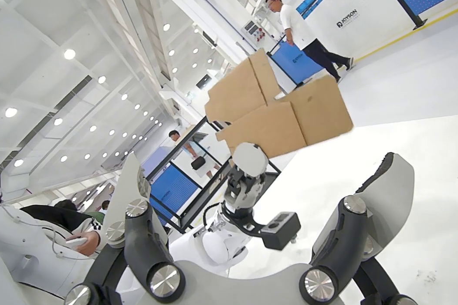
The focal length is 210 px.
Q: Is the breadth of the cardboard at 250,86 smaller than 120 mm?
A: yes
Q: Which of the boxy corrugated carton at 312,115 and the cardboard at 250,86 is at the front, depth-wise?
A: boxy corrugated carton
